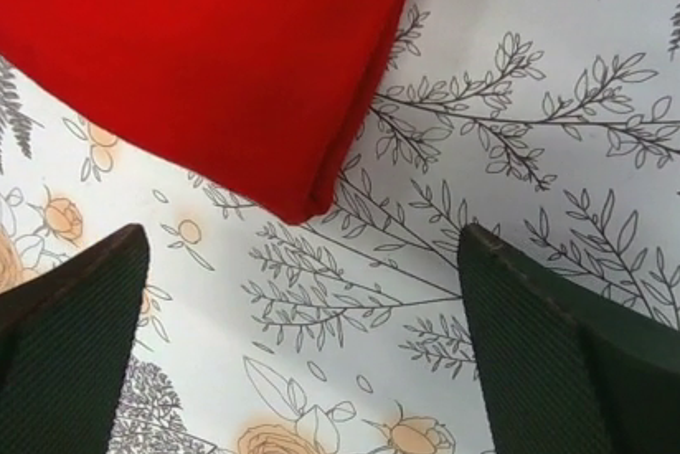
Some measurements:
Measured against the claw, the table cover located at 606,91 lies right.
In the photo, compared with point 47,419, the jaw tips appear higher.
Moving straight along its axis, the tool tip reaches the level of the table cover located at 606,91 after 1.4 cm.
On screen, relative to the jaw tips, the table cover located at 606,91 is higher.
